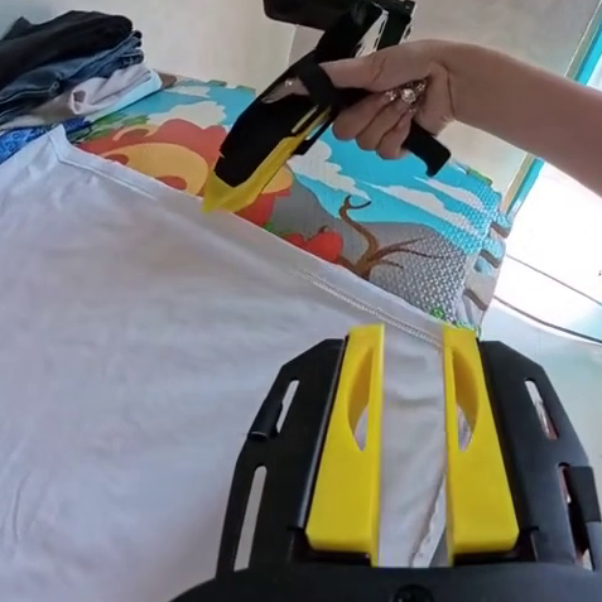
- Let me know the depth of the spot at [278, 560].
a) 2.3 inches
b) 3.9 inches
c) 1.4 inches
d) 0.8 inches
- a
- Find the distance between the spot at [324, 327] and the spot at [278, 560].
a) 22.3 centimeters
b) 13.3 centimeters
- a
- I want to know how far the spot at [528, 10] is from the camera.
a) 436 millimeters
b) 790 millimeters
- b
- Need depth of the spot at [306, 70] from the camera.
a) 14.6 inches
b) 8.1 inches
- b
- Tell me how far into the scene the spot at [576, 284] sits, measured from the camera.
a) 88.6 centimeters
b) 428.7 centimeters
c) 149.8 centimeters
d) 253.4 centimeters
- c
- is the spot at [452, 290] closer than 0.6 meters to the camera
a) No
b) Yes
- b
